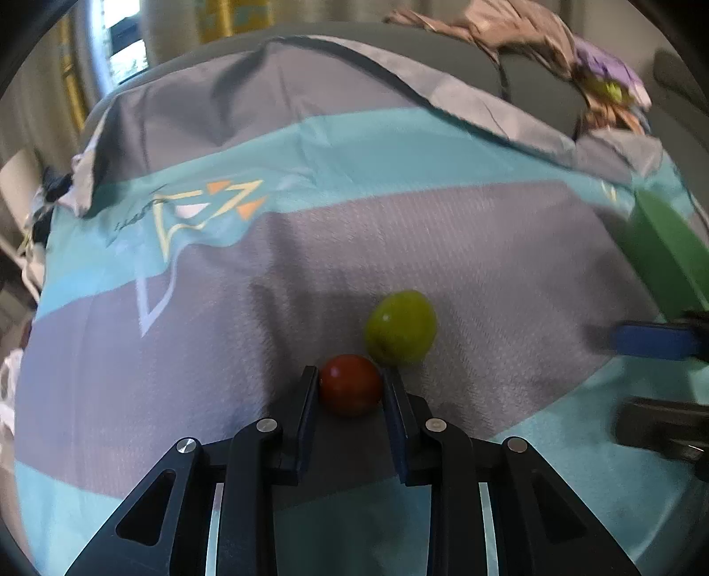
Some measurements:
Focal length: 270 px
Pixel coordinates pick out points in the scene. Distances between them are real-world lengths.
* **spatial distance pixel 141,349 to pixel 353,409:** 5.6 inches
* **spatial distance pixel 469,167 to pixel 506,243:** 5.6 inches
* **spatial distance pixel 379,127 to pixel 324,120:** 3.0 inches
* **pixel 278,515 observed depth:** 3.5 inches
* **pixel 141,349 distance from lens:** 5.4 inches
* **pixel 469,167 range from camera:** 10.2 inches
* **which farther pixel 353,409 or pixel 379,127:** Pixel 379,127
